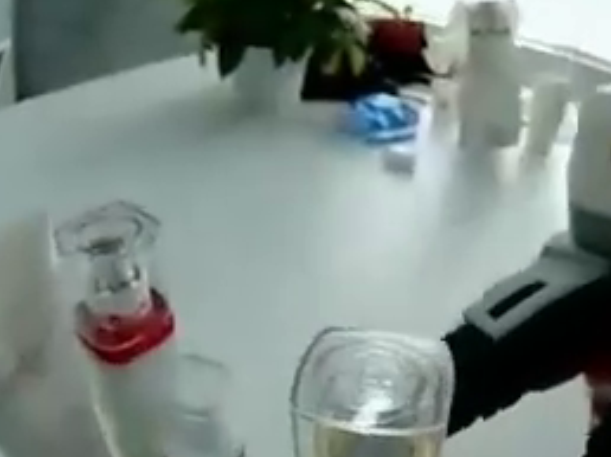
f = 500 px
Of the pair the surface at (112, 268) and the surface at (474, 93), the one farther out is the surface at (474, 93).
In this image, the depth of the surface at (408, 214) is roughly 587 millimetres.
Between the surface at (555, 190) and the surface at (309, 240), the lens is nearest to the surface at (309, 240).
The surface at (91, 287) appears at a camera distance of 173 millimetres.
The surface at (602, 202) is at a depth of 151 millimetres.
